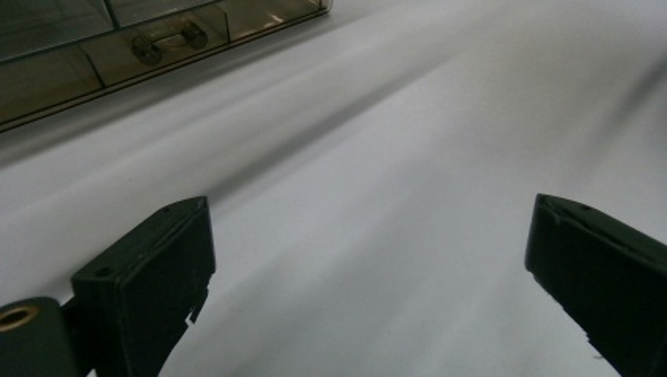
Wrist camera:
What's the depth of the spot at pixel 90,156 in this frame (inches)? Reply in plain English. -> The spot at pixel 90,156 lies at roughly 5.9 inches from the camera.
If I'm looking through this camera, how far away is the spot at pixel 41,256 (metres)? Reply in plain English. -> Along the camera's viewing axis, the spot at pixel 41,256 is 0.123 metres out.
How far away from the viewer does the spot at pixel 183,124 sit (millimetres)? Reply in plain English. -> Relative to the camera, the spot at pixel 183,124 sits at a depth of 167 millimetres.
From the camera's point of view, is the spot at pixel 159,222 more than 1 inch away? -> yes
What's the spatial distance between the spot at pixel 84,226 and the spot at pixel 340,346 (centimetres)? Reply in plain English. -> Taking depth into account, the spot at pixel 84,226 and the spot at pixel 340,346 are 10.8 centimetres apart.
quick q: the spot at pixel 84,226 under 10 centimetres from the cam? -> no
